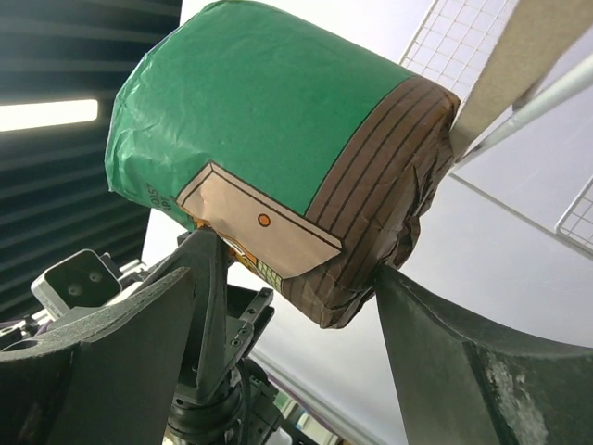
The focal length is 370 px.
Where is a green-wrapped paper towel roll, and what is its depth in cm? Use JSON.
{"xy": [262, 129], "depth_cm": 12.5}
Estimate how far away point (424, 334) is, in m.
0.088
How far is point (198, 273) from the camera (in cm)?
16.6
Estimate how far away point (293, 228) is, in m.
0.122
